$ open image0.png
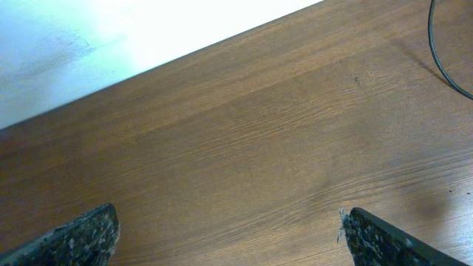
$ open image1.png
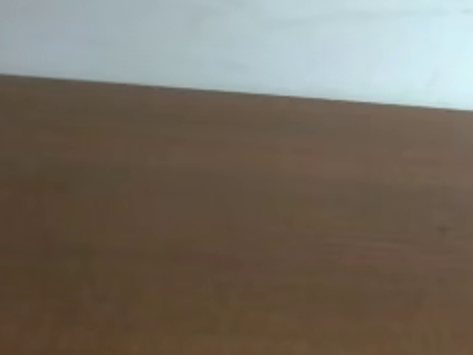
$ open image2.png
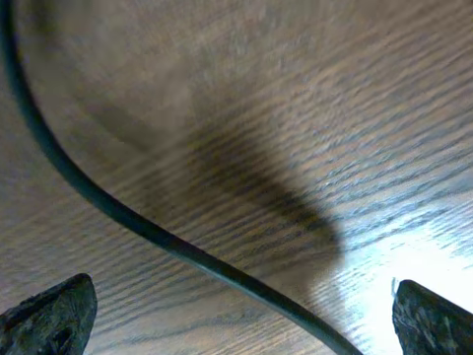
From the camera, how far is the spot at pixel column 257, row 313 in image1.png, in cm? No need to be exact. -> 36 centimetres
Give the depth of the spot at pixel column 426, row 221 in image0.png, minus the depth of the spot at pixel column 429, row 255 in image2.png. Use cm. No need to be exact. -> 29 centimetres
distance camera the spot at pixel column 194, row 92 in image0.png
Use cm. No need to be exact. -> 55 centimetres
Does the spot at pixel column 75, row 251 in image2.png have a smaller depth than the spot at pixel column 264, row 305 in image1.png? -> Yes
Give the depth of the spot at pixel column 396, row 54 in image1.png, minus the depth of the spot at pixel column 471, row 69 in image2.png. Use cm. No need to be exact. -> 49 centimetres
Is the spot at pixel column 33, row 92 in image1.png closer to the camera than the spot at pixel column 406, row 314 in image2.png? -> No
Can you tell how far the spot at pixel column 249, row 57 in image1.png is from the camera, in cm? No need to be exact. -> 62 centimetres
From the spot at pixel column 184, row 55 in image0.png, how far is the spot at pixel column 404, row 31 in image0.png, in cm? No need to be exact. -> 48 centimetres
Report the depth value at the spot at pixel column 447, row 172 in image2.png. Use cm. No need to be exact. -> 11 centimetres
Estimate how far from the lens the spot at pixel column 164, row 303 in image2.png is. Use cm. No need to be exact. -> 12 centimetres
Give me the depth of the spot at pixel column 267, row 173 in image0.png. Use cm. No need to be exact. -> 48 centimetres
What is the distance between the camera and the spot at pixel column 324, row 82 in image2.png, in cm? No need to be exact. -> 11 centimetres
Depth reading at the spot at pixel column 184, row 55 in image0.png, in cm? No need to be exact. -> 57 centimetres
